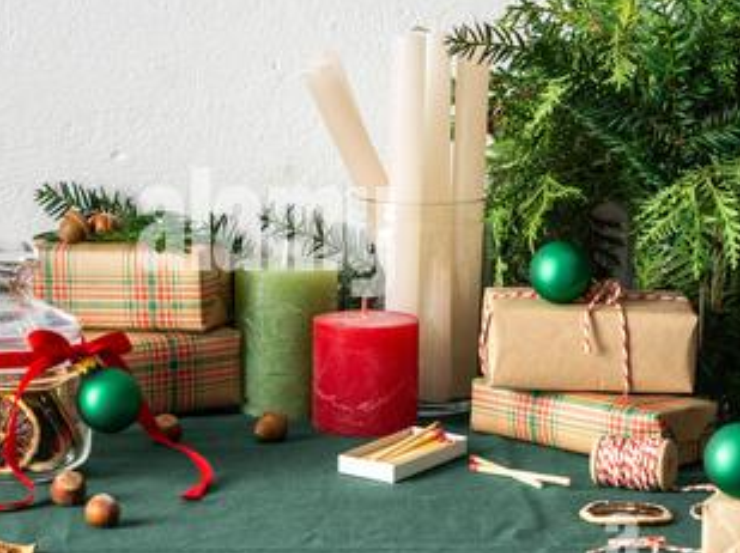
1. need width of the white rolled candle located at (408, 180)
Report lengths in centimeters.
That'd be about 1.9 cm.
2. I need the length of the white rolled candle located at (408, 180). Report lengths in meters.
Best guess, 0.236 m.
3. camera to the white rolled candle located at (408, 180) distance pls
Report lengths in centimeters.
Its depth is about 141.5 cm.
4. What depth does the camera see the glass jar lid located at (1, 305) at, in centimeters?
Depth: 130.9 cm.
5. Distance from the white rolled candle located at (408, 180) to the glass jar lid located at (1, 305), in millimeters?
It's about 287 mm.
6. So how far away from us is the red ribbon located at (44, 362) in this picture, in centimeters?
126.6 cm or so.
